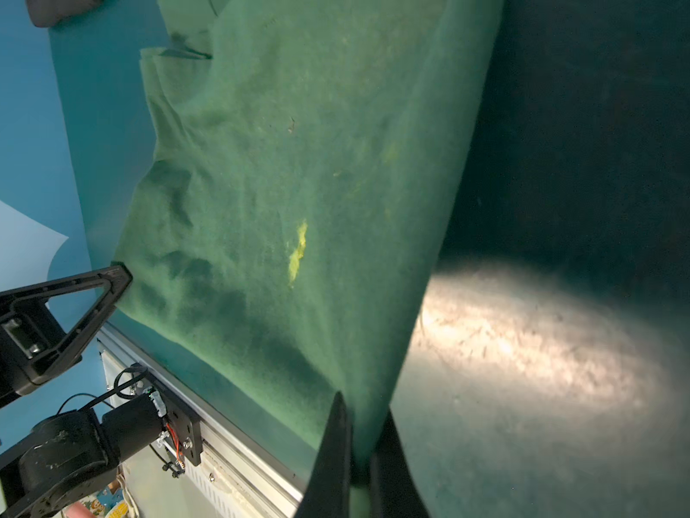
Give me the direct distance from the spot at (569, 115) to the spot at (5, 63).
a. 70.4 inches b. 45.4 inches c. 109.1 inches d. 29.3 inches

d.

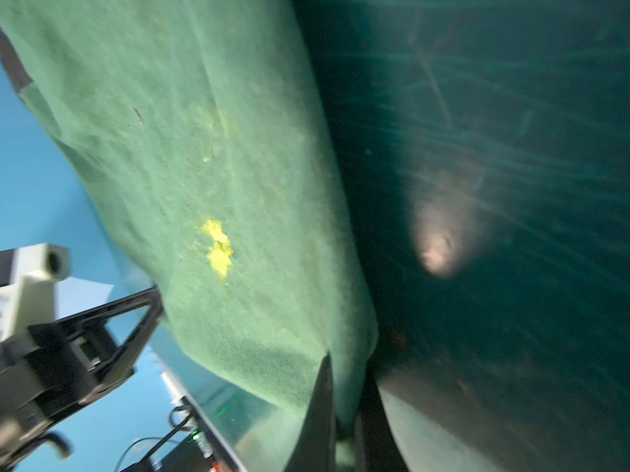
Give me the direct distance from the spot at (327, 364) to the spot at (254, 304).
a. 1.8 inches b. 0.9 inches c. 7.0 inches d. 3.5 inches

a.

